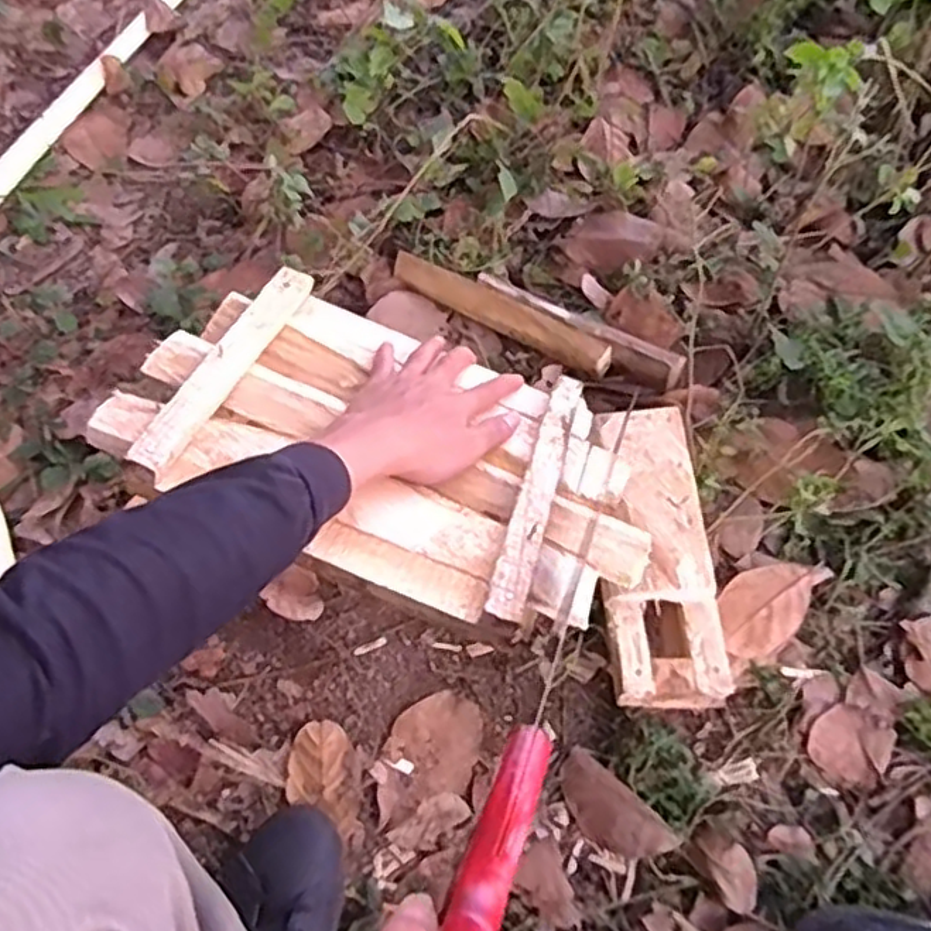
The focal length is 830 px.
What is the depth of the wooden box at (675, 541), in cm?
76.2
